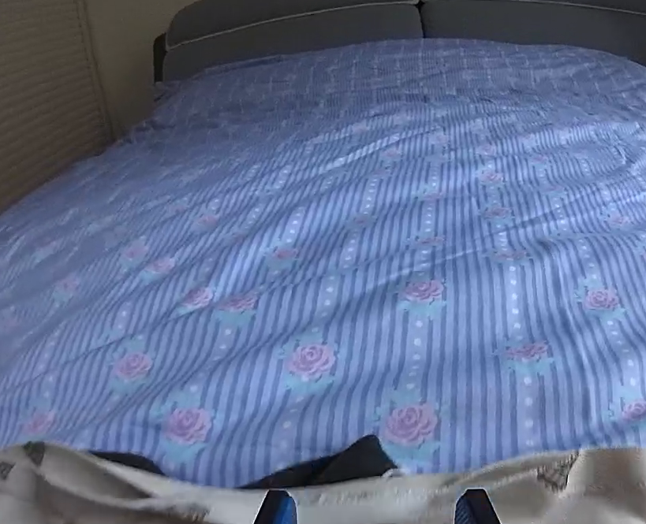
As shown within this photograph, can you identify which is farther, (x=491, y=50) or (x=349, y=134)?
(x=491, y=50)

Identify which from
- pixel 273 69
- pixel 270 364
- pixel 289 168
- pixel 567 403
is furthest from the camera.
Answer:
pixel 273 69

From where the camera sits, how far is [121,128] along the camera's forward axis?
6.814ft

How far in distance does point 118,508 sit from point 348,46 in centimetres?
139.9

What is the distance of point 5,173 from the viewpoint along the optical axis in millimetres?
1429

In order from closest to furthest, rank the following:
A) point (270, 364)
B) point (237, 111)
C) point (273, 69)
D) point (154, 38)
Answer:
1. point (270, 364)
2. point (237, 111)
3. point (273, 69)
4. point (154, 38)

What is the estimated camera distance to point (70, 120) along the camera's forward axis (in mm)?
1788

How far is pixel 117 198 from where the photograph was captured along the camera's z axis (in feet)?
1.927

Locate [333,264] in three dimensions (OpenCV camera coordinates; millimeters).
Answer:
(7, 2, 320)

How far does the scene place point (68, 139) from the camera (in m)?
1.778

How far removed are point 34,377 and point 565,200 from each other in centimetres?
42.0

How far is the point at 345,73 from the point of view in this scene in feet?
3.640

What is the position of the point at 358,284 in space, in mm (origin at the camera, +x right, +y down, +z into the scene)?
(21, 13, 284)

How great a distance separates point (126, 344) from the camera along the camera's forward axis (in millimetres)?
268

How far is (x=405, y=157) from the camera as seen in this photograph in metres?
0.498

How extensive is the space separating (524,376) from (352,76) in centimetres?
102.8

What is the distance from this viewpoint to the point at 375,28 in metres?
1.454

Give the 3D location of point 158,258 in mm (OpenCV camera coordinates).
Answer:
(-135, -8, 386)

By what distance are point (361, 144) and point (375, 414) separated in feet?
1.367

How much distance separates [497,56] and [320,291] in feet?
3.505

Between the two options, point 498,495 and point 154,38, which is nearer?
point 498,495

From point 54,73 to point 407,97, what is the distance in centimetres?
157.3

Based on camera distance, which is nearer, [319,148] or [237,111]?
[319,148]
